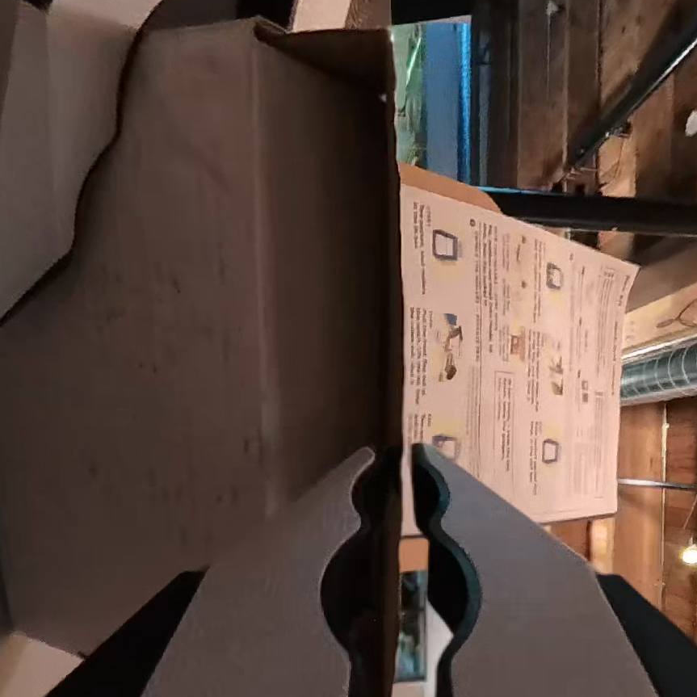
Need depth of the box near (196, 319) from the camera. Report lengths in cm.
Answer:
Roughly 14 cm from the viewpoint.
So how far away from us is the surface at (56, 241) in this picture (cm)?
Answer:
The camera is 15 cm from the surface at (56, 241).
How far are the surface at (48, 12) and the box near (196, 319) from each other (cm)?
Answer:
Looks like 5 cm.
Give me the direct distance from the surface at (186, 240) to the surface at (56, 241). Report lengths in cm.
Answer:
Estimated: 3 cm.
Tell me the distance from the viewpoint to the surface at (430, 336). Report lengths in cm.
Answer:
The camera is 58 cm from the surface at (430, 336).
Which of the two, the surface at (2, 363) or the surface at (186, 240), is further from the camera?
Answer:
The surface at (2, 363) lies farther out.
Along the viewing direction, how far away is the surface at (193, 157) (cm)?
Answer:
That's 14 cm.
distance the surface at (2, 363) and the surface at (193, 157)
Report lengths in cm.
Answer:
approx 8 cm
